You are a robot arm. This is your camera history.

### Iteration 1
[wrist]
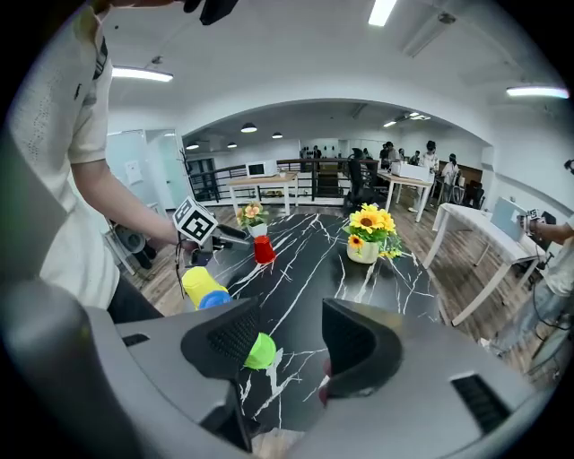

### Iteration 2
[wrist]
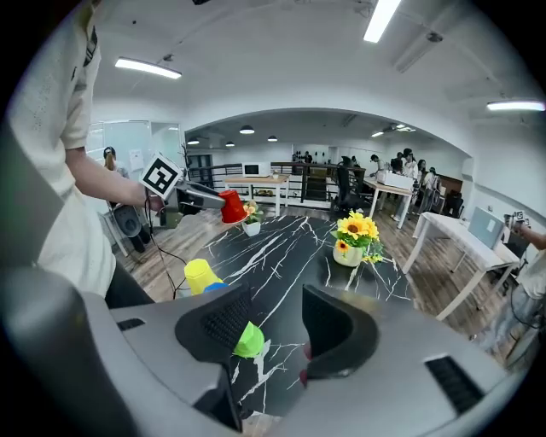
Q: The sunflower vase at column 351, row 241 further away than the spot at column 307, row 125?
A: no
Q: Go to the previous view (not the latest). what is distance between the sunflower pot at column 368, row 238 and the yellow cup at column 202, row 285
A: ~0.386 m
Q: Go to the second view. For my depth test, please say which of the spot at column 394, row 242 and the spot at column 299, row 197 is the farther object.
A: the spot at column 299, row 197
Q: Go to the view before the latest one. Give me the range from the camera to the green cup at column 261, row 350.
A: ~0.180 m
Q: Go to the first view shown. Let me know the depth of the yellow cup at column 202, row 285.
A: ~0.195 m
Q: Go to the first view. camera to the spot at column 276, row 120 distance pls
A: ~3.887 m
